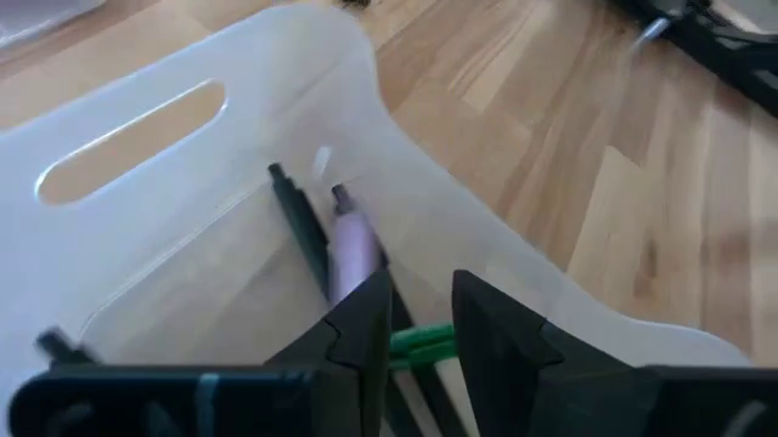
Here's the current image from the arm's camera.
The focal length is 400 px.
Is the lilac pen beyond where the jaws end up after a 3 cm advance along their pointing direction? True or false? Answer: true
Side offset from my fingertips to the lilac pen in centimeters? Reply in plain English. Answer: 2.6 cm to the left or so.
